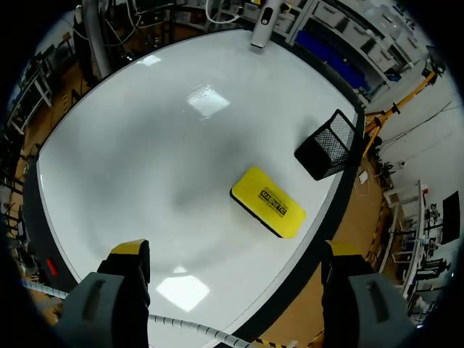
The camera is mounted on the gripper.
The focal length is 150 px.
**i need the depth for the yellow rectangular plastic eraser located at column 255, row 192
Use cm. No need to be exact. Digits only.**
20

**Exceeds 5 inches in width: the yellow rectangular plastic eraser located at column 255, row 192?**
No.

